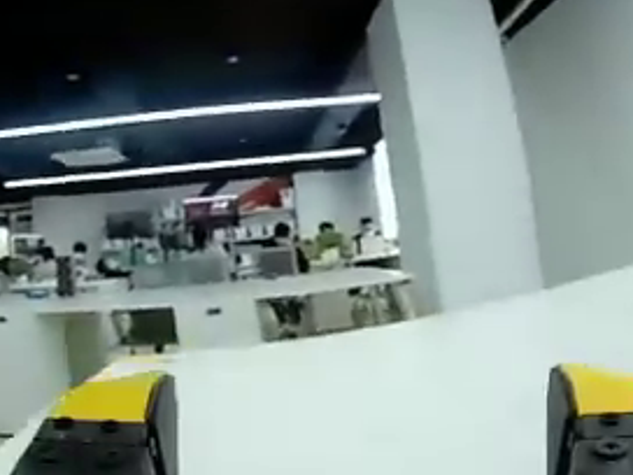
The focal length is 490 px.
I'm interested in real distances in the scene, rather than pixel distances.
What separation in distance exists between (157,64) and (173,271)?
1514 mm

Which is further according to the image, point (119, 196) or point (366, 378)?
point (119, 196)

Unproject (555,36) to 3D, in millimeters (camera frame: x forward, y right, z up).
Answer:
(2763, 1572, 1274)

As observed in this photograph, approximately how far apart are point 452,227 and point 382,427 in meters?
2.25

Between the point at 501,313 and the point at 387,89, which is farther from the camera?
the point at 387,89

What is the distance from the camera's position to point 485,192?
264.6cm

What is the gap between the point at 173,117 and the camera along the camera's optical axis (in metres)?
4.44

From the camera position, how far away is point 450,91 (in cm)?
261.7

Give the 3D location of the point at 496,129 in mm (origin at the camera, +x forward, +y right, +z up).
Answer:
(2640, 1034, 598)

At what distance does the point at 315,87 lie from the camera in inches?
166.09

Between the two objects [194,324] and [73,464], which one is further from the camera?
[194,324]

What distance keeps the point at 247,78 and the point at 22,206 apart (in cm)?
294.6

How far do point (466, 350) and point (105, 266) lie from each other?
177.24 inches

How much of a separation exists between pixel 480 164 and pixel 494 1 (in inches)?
50.27

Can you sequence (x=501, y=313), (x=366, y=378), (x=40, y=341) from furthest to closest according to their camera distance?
(x=40, y=341)
(x=501, y=313)
(x=366, y=378)

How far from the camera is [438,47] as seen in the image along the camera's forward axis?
102.61 inches

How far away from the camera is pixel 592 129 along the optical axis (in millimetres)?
2607

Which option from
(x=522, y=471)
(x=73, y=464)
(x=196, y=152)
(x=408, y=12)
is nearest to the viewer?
(x=73, y=464)

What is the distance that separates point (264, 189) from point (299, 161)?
43.3cm

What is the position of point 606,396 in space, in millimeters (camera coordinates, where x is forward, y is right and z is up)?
(96, 65, -40)

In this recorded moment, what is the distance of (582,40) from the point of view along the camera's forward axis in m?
2.50

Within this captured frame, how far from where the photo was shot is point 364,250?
476.0cm

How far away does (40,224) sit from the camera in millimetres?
4674
